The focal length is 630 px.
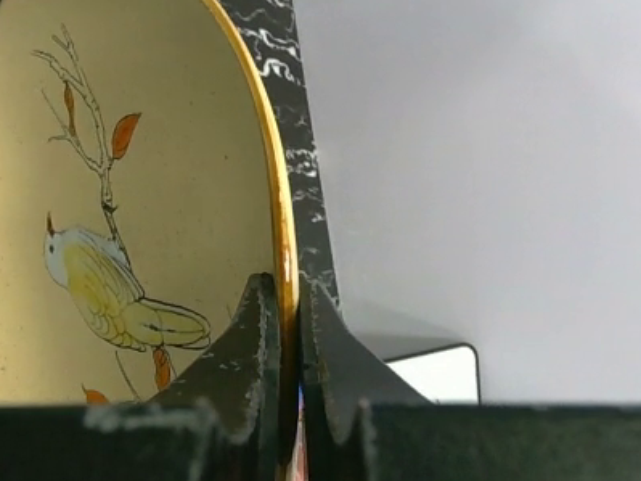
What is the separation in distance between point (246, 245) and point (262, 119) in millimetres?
35

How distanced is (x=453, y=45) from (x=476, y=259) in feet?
0.930

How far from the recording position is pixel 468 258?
855mm

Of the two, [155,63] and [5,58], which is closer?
[155,63]

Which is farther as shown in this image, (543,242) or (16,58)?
(543,242)

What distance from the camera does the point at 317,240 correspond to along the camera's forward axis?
90.7 centimetres

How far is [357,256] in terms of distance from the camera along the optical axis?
0.934m

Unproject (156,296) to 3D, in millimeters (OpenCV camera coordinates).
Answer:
(-49, 16, 185)

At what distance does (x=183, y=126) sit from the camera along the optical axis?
16.7cm

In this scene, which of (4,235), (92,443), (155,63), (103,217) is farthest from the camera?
(4,235)

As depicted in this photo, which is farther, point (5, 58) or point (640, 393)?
point (640, 393)

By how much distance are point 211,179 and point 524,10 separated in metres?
0.715

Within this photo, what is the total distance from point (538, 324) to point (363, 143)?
0.337 metres

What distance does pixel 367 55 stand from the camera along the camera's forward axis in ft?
2.860

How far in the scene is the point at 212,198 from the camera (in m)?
0.164

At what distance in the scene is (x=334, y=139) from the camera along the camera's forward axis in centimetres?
91.8

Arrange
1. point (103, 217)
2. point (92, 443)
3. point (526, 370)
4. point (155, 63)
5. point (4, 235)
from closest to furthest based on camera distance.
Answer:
1. point (92, 443)
2. point (155, 63)
3. point (103, 217)
4. point (4, 235)
5. point (526, 370)

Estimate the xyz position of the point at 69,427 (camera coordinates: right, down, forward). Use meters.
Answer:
(-0.013, 0.010, 0.033)

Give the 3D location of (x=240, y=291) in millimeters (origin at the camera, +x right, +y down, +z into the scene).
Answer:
(-21, 13, 161)

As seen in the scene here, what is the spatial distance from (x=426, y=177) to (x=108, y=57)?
71.7cm

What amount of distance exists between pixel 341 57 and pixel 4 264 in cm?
73.4

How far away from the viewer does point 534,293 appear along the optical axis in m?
0.823

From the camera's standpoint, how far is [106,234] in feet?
0.644
